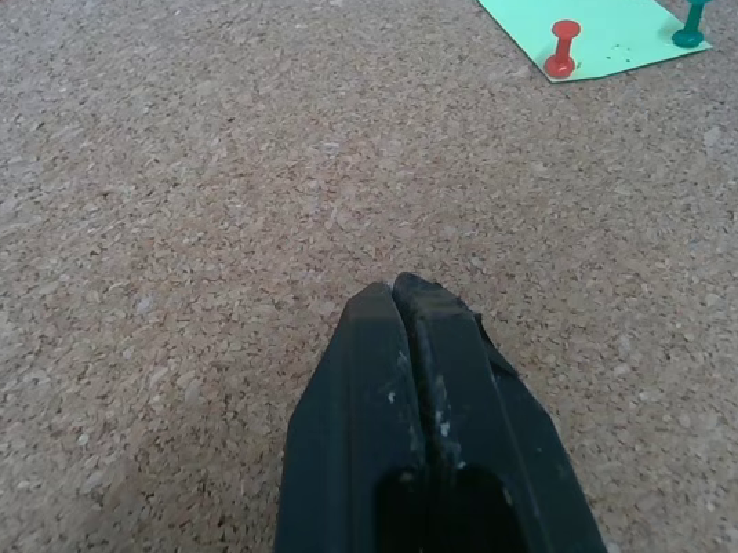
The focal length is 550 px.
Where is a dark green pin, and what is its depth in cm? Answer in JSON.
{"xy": [694, 19], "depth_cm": 15.2}
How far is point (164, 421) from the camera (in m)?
0.094
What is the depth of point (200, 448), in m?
0.091
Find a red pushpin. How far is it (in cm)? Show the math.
Location: (563, 46)
Edges: (558, 77), (566, 20)
Size in the image = sqrt((566 - 558)^2 + (77 - 20)^2) = 58 px
True size: about 1.4 cm
Distance from the camera = focal length * true size / size in the image = 550 * 1.4 / 58 = 13.3 cm
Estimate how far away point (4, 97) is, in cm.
14.2
